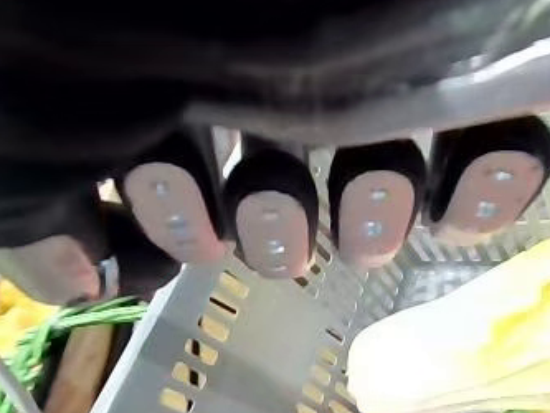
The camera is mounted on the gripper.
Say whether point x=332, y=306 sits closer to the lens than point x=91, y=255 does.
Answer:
No
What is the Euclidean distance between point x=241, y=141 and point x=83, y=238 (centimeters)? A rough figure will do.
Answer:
3
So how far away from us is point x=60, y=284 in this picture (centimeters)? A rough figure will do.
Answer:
9
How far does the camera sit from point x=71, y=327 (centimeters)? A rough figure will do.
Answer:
60
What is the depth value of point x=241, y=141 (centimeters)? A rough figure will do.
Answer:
8
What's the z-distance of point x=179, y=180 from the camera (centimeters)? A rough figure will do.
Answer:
8
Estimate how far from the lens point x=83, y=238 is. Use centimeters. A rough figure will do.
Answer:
8
